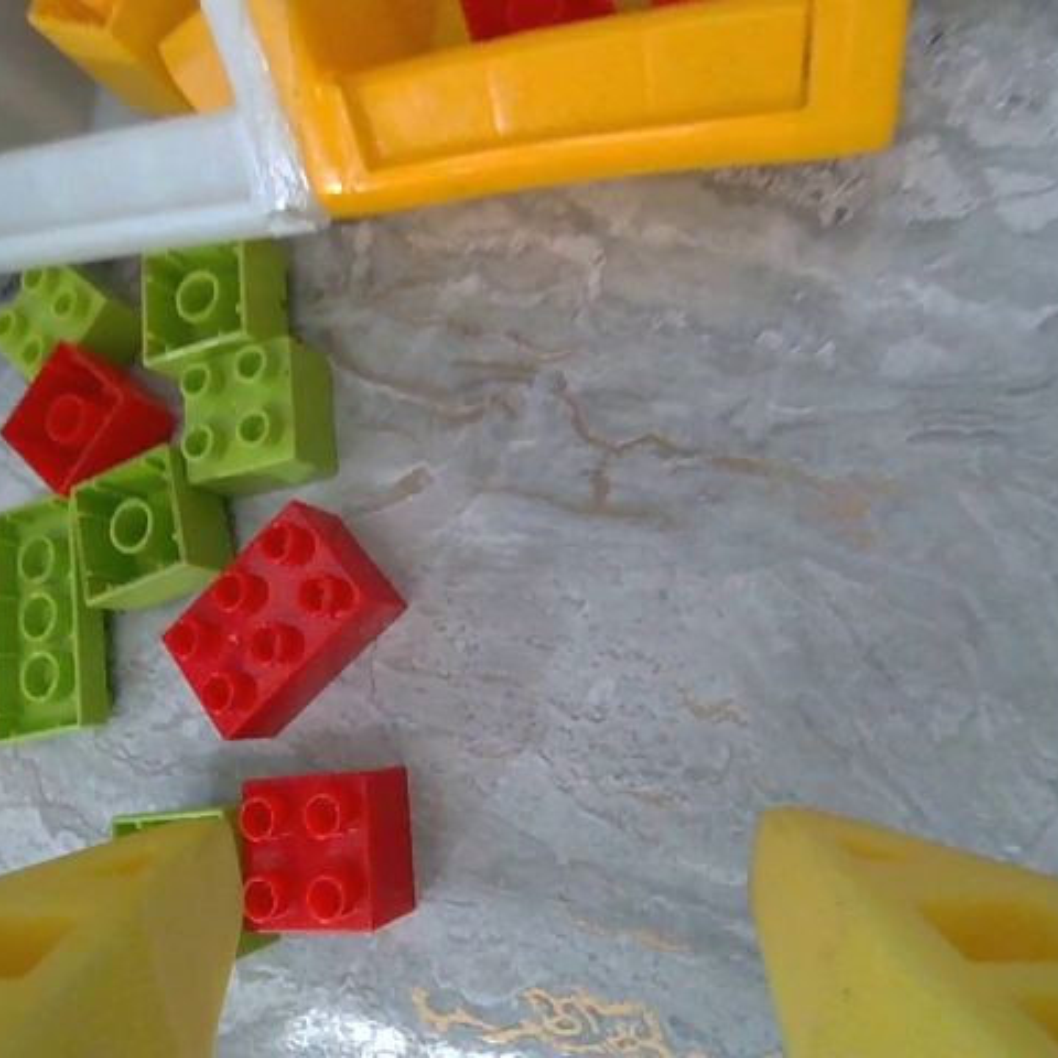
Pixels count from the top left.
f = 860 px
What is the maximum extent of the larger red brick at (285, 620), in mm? approximately 50 mm
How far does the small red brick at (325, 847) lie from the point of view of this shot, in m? approximately 0.179 m
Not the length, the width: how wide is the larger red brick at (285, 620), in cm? approximately 3.5 cm
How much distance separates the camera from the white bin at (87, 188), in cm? approximately 21.3 cm
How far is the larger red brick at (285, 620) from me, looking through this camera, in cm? approximately 19.3 cm
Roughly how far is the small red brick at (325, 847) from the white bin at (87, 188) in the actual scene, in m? approximately 0.169 m
